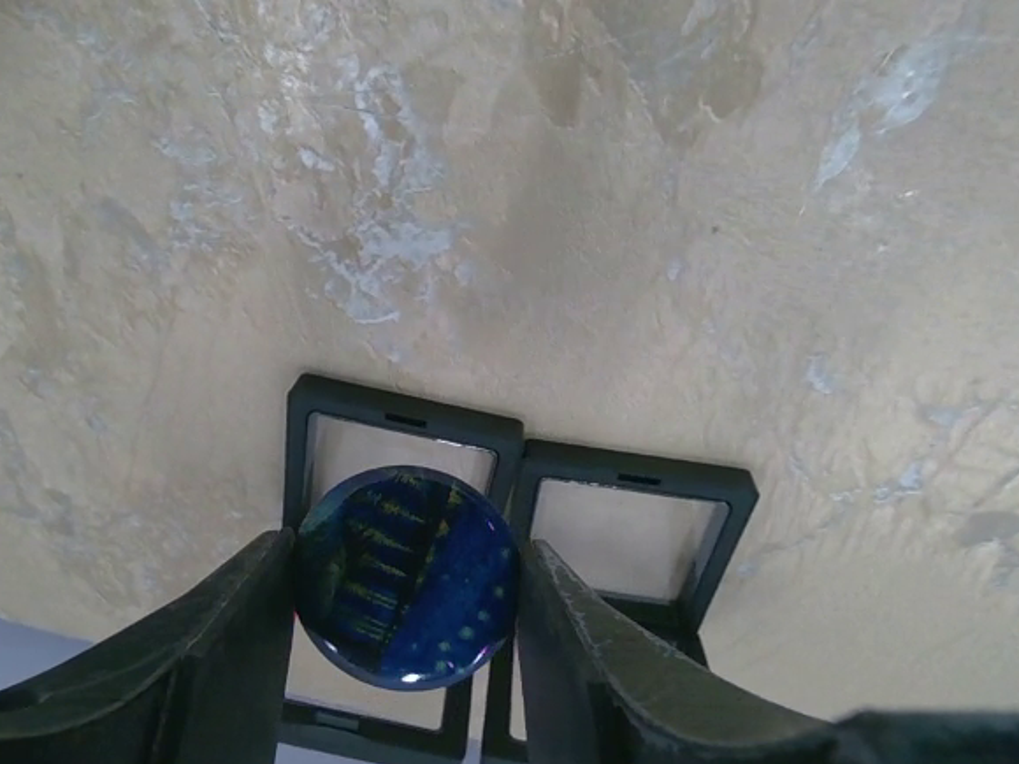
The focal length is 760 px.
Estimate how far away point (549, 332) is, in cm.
20.6
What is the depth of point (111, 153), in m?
0.191
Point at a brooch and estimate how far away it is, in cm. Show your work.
Location: (404, 573)
Opposite edges: (407, 466), (407, 691)
Span in the image = 691 - 466 = 225 px
True span ≈ 3.9 cm
Distance = focal length · true span / span in the image = 760 · 3.9 / 225 = 13.2 cm
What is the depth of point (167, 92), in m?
0.180
